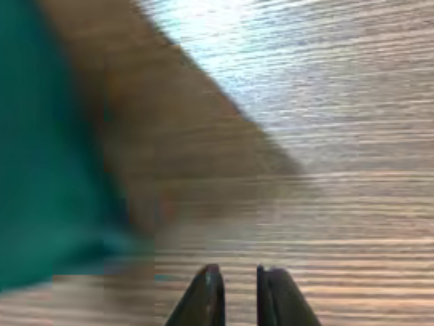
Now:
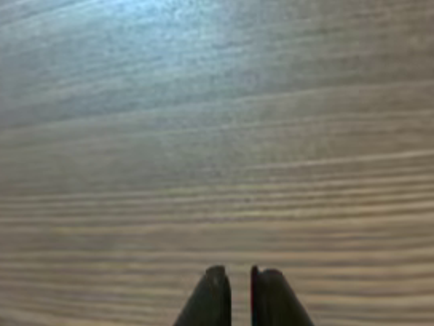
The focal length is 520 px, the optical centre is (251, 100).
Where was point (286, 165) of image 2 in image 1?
[308, 242]
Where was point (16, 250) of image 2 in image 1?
[35, 305]
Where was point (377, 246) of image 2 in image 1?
out of view
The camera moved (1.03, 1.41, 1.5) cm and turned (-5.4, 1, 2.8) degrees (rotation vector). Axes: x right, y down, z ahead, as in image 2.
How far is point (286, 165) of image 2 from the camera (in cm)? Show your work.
Match in image 1: (308, 242)
Lens distortion: small
With the camera's turn undone = (308, 242) rotated by (5.4, -1, -2.8) degrees = (303, 188)
Disparity in y = 188 - 165 = 23 px
Pixels from centre = 188 - 100 = 88 px
Depth = (focal length * move down - pixels from centre * move ahead) / disparity = (520 * 1.41 - 88 * 1.5) / 23 = (733.2 - 132) / 23 = 601.2 / 23 = 26.1 cm
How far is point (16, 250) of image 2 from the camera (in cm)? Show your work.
Match in image 1: (35, 305)
Lens distortion: small
With the camera's turn undone = (35, 305) rotated by (5.4, -1, -2.8) degrees = (40, 262)
Disparity in x = 40 - 16 = 24 px
Pixels from centre = 40 - 251 = -211 px
Depth = (focal length * move right - pixels from centre * move ahead) / disparity = (520 * 1.03 - (-211) * 1.5) / 24 = (535.6 - (-316.5)) / 24 = 852.1 / 24 = 35.5 cm
